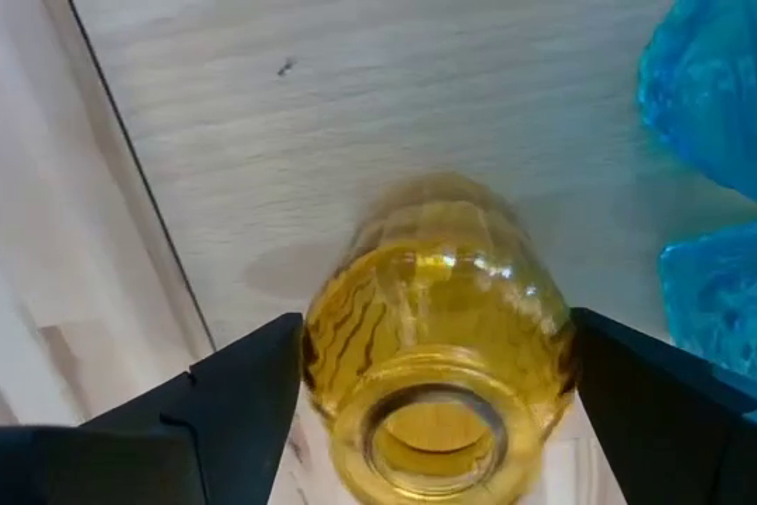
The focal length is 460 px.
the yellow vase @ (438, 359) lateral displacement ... left by 0.3 cm
